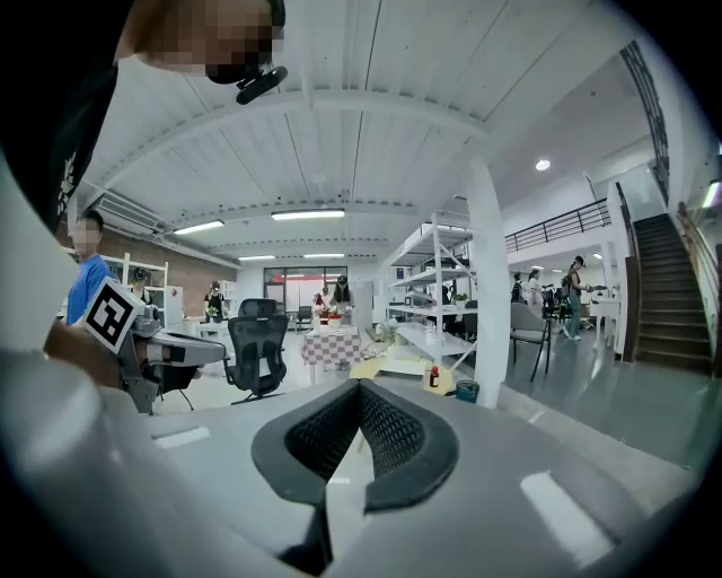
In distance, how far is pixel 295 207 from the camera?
2.75 meters

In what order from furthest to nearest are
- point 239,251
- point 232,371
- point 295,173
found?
point 239,251
point 295,173
point 232,371

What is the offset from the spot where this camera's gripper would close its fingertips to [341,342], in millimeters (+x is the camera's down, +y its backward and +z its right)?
(516, -1798, -223)

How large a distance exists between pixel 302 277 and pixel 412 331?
3.60 m

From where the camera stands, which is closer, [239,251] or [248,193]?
[248,193]

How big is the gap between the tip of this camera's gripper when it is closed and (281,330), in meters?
1.56

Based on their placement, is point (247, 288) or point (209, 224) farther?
point (247, 288)

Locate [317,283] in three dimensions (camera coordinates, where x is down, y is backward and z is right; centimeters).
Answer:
(-27.9, -500.9, -131.3)

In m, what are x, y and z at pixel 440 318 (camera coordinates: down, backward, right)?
(0.242, -1.507, 0.746)

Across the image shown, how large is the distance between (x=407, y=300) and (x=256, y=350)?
2.15 metres

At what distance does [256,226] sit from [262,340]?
10.469ft

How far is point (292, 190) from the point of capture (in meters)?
2.33

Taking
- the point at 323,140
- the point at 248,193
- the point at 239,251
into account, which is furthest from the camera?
the point at 239,251

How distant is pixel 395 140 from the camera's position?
1503 millimetres

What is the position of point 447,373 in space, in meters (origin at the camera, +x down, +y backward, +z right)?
(0.474, -0.892, 0.510)

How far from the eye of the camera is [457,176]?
1.73 meters

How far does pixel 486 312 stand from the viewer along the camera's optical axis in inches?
55.92

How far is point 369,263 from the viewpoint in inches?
205.65

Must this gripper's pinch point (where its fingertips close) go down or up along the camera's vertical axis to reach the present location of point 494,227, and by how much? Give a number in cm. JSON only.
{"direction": "up", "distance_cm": 70.1}

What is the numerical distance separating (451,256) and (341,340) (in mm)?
1486

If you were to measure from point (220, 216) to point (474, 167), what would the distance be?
13.461ft

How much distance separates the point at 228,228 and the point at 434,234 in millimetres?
4282

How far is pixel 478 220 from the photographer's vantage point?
4.785ft

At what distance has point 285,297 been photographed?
4.91 m

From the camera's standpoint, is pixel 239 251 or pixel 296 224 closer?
pixel 296 224

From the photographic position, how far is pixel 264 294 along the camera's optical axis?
4842mm

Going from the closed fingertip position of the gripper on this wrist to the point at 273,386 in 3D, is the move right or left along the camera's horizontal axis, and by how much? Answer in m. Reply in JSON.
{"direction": "left", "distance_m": 0.790}
